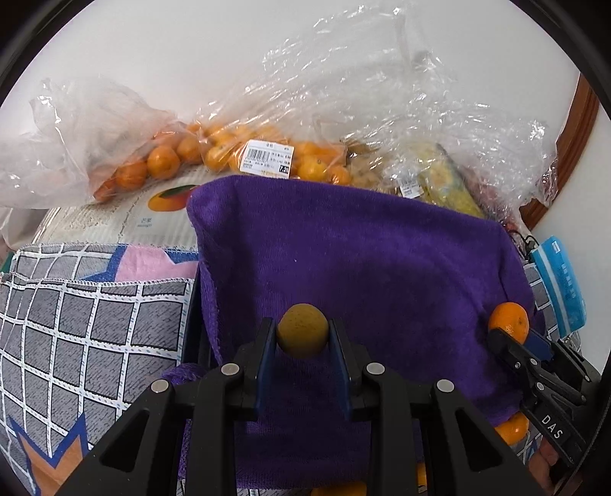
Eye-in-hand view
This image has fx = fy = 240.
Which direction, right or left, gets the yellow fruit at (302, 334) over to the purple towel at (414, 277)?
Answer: right
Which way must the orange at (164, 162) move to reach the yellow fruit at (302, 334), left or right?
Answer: right
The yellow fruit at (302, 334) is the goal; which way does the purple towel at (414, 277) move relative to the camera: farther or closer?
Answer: closer
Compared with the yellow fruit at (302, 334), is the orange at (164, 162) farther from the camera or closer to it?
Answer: farther
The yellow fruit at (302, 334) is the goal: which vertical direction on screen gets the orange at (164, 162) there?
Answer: down
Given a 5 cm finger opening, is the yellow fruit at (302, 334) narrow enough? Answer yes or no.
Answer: yes
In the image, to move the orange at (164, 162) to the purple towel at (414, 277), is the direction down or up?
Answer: down
